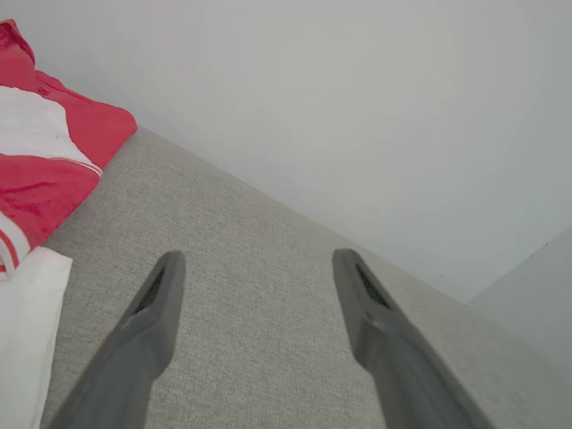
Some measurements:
estimated depth of the point at (461, 166): 62 centimetres
the point at (461, 166)–the point at (225, 108) distance: 39 centimetres
farther object (the point at (225, 108) | the point at (499, 226)): the point at (499, 226)
farther from viewpoint the point at (384, 84) vs the point at (35, 323): the point at (384, 84)
the point at (35, 323)–the point at (384, 84) distance: 50 centimetres
camera range to the point at (539, 259): 80 centimetres
line length the point at (539, 259) to the point at (539, 239): 10 centimetres
depth at the point at (539, 239): 73 centimetres
